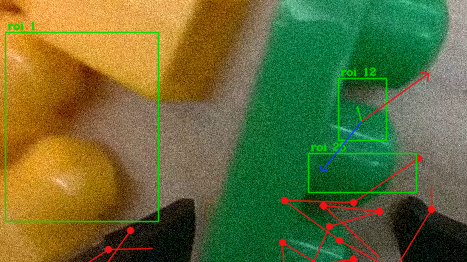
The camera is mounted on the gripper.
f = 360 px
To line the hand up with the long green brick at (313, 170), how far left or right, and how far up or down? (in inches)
Right: 0.0 inches / up: 0.8 inches.

